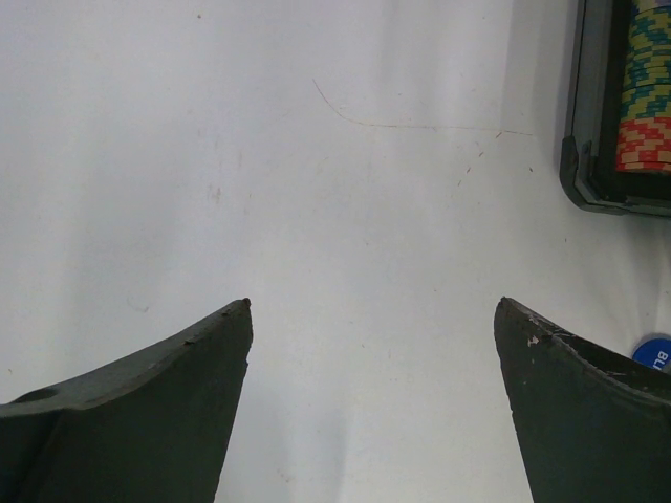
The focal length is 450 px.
Pixel (600, 107) appears at a camera distance of 269 mm.
In camera coordinates, pixel (249, 110) has a depth of 325 mm.
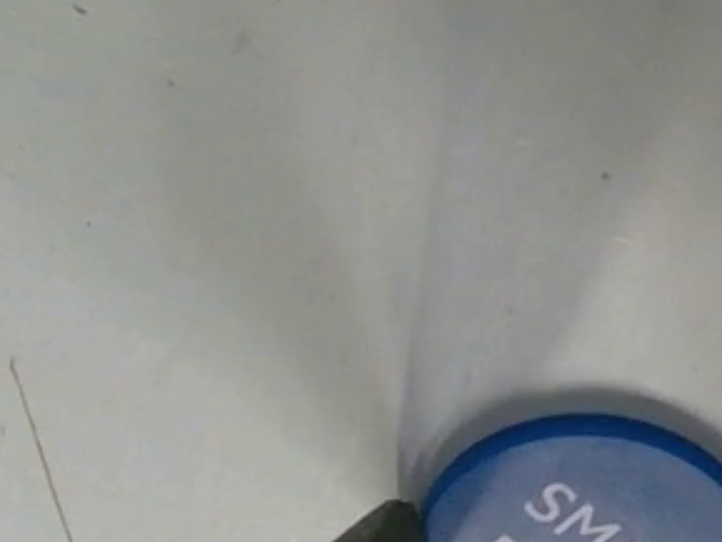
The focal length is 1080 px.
Pixel (51, 98) appears at a camera distance of 132 mm.
In camera coordinates, pixel (328, 358) has a depth of 141 mm.
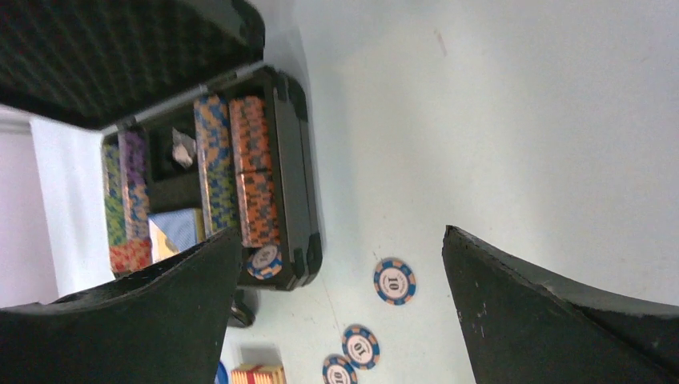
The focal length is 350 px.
Pixel (328, 273) appears at a camera distance of 349 mm.
In camera coordinates, pixel (456, 274) has a depth of 130 mm.
